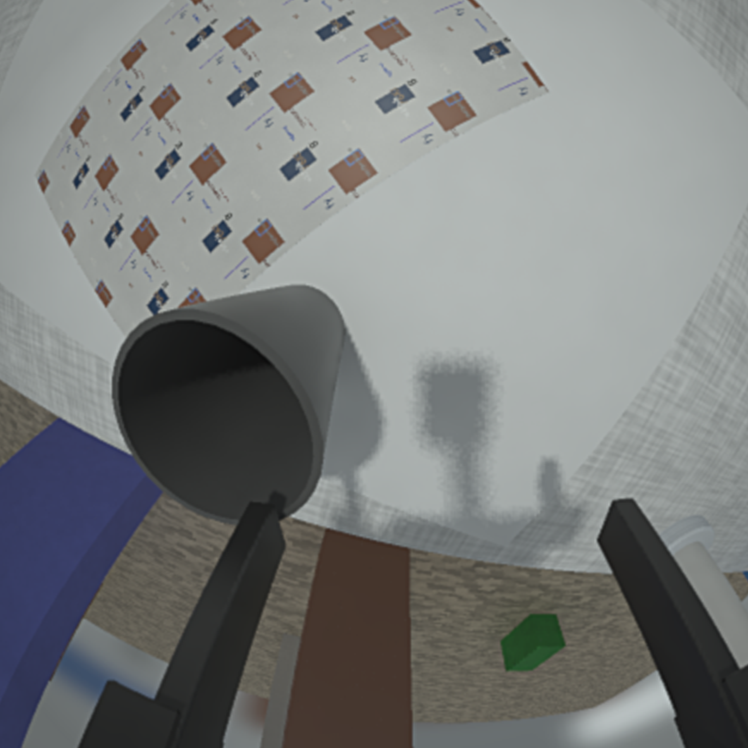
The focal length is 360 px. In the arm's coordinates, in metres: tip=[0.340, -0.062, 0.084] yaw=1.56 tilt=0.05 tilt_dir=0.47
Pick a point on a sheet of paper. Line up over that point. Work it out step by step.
Sheet of paper: at (263, 124)
Going straight down, the gripper lands at: (429, 382)
Offset right in the picture ≈ -0.090 m
Offset up in the picture ≈ 0.150 m
Picture right, in the arm's axes = (cos(yaw), sin(yaw)) = (cos(1.56), sin(1.56)) = (0.011, 1.000)
Picture up, in the arm's axes = (-sin(yaw), cos(yaw)) = (-1.000, 0.011)
Move = offset right · picture right + offset up · picture up = -0.090 · (0.011, 1.000) + 0.150 · (-1.000, 0.011) = (-0.151, -0.088) m
Target = tip + move = (0.340, -0.062) + (-0.151, -0.088) = (0.189, -0.150) m
Length of the move = √((-0.151)² + (-0.088)²) = 0.175 m
Already lined up (within 0.02 m)? 0.175 ≥ 0.02, so no
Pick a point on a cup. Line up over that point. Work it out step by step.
Cup: at (232, 399)
Going straight down, the gripper lands at: (429, 382)
Offset right in the picture ≈ -0.095 m
Offset up in the picture ≈ 0.014 m, after correcting for the viewing angle (in raw pixels, the point is below the landing spot)
Picture right, in the arm's axes = (cos(yaw), sin(yaw)) = (cos(1.56), sin(1.56)) = (0.011, 1.000)
Picture up, in the arm's axes = (-sin(yaw), cos(yaw)) = (-1.000, 0.011)
Move = offset right · picture right + offset up · picture up = -0.095 · (0.011, 1.000) + 0.014 · (-1.000, 0.011) = (-0.015, -0.095) m
Target = tip + move = (0.340, -0.062) + (-0.015, -0.095) = (0.325, -0.157) m
Length of the move = √((-0.015)² + (-0.095)²) = 0.096 m
Already lined up (within 0.02 m)? 0.096 ≥ 0.02, so no
